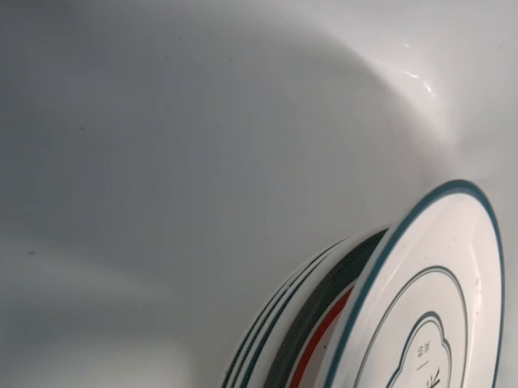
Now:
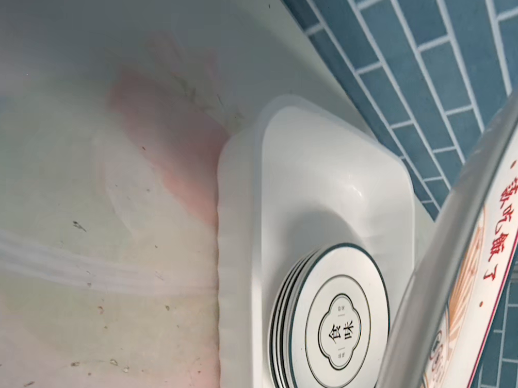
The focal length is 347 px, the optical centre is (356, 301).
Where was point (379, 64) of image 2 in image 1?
out of view
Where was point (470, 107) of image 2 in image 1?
out of view
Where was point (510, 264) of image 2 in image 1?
moved
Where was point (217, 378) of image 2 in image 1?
out of view
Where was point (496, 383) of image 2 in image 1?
out of view
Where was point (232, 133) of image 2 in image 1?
out of view
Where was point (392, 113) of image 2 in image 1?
out of view
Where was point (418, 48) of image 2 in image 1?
out of view
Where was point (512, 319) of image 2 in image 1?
out of view
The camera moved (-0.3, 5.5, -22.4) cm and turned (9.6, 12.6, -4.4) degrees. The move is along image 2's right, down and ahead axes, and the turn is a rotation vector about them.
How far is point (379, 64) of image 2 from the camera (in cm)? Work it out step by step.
In image 1: out of view, so can't triangulate
Estimated depth ≈ 40.4 cm
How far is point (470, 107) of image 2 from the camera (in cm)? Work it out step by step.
In image 1: out of view, so can't triangulate
Estimated depth ≈ 43.4 cm
